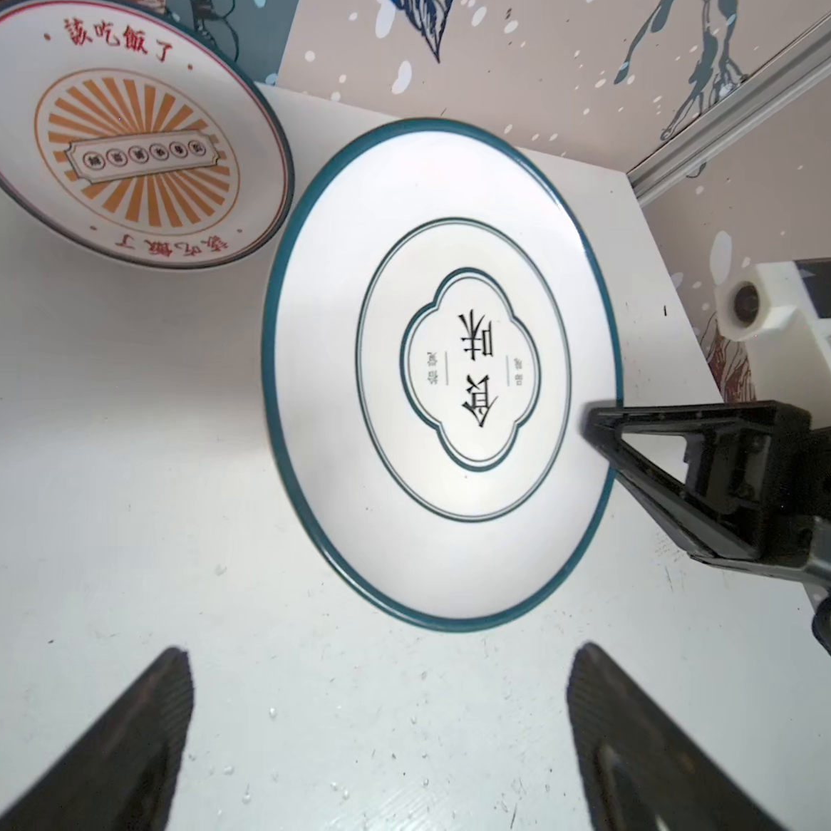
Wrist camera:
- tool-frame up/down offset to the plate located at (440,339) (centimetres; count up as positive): 2.3
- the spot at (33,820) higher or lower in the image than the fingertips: lower
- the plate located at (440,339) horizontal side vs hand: right
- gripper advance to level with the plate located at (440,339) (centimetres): 11.0
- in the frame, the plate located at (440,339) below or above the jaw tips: above
